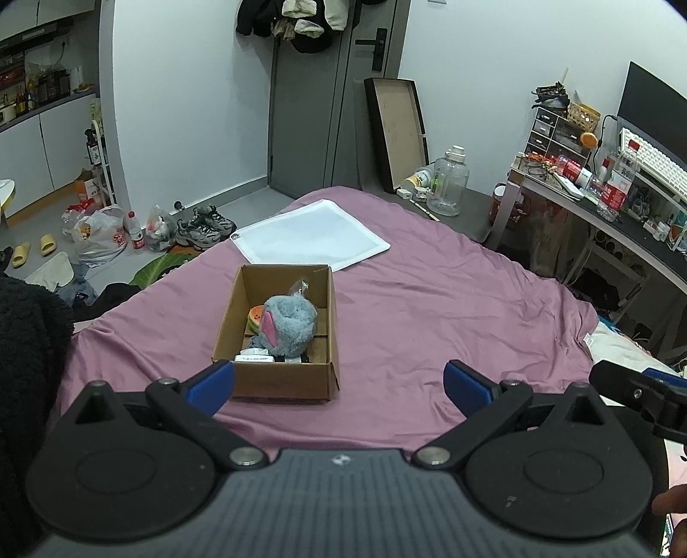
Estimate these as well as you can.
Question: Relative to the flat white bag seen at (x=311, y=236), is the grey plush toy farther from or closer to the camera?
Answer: closer

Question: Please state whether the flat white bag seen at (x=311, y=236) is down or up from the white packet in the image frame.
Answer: up

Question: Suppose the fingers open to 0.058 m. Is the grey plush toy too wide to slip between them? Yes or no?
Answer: yes

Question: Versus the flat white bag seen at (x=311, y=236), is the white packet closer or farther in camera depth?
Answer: closer

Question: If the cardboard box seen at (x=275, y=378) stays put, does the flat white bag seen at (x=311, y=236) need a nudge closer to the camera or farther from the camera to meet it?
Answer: closer

